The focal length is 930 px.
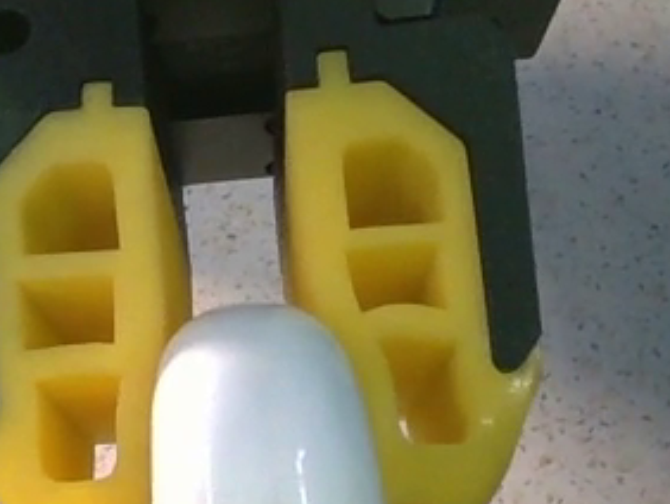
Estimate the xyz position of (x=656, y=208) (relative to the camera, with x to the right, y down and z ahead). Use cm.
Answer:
(12.2, -1.7, 36.5)

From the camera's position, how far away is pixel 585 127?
1.270ft

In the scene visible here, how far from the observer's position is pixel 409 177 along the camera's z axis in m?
0.11

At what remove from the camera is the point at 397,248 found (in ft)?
0.34

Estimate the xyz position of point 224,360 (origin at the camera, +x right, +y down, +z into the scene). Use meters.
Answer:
(-0.010, 0.010, 0.083)

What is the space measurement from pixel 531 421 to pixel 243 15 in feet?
0.79

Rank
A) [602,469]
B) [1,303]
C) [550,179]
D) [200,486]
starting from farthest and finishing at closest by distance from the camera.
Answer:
[550,179] > [602,469] > [1,303] > [200,486]

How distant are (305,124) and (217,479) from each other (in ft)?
0.14

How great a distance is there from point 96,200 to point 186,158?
4.8 centimetres

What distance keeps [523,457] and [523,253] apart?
0.773ft

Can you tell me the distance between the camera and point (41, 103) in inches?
3.96

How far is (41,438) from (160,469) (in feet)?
0.08

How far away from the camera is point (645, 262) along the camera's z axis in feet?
1.16

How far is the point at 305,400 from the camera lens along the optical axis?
80 millimetres

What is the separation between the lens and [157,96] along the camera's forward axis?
11.5 centimetres

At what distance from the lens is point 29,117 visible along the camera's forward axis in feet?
0.33

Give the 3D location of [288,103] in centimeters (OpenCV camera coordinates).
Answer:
(-0.5, -1.6, 10.3)

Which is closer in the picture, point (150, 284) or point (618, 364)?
point (150, 284)

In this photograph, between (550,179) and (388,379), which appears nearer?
(388,379)

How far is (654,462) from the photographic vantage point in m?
0.32

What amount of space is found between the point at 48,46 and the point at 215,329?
0.132 feet

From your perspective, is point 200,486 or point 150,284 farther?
point 150,284

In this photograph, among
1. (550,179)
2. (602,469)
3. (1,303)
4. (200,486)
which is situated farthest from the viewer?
(550,179)
